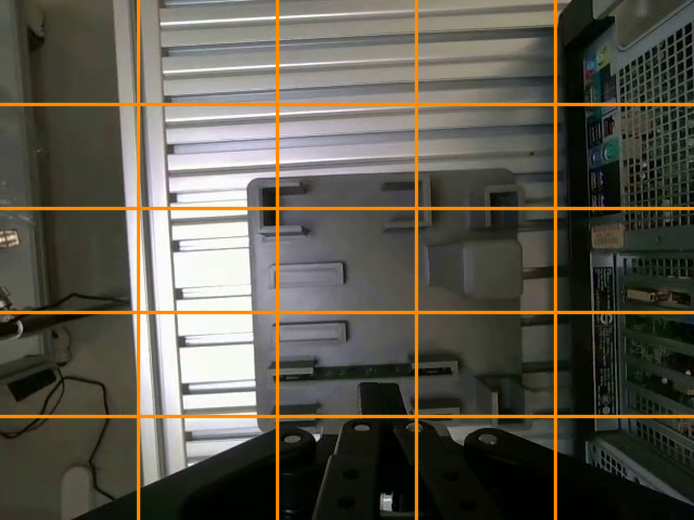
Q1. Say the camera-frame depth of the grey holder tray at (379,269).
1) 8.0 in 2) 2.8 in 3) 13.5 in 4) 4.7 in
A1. 3) 13.5 in

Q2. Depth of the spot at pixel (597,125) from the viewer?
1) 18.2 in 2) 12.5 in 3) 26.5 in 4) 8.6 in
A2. 2) 12.5 in

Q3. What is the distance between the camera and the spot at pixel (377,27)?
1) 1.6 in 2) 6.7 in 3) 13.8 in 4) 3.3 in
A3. 3) 13.8 in

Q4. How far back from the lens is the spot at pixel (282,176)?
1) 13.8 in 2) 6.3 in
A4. 1) 13.8 in

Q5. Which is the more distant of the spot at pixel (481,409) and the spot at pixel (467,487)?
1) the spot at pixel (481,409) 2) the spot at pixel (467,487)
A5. 1) the spot at pixel (481,409)

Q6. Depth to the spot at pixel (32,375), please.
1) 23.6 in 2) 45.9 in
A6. 2) 45.9 in

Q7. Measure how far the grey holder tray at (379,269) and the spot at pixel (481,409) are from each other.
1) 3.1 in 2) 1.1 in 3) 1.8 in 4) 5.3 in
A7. 4) 5.3 in

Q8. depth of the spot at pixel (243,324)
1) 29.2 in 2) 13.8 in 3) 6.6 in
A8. 2) 13.8 in

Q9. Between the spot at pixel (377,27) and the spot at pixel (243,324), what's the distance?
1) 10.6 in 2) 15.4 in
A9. 1) 10.6 in

